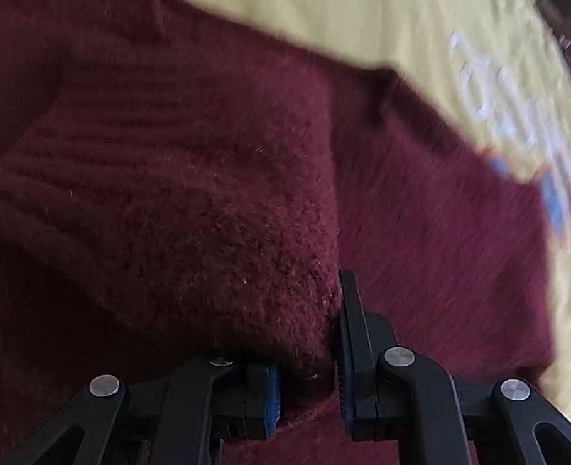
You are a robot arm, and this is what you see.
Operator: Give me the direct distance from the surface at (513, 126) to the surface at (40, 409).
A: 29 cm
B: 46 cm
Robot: B: 46 cm
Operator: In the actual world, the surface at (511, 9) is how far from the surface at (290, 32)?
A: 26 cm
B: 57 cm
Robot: B: 57 cm
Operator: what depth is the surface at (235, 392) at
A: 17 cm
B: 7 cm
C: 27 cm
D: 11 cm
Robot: B: 7 cm
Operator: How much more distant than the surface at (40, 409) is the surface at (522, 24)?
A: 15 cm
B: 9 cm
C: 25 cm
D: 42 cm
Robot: D: 42 cm
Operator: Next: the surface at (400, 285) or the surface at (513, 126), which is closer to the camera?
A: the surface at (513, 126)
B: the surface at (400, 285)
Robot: B: the surface at (400, 285)
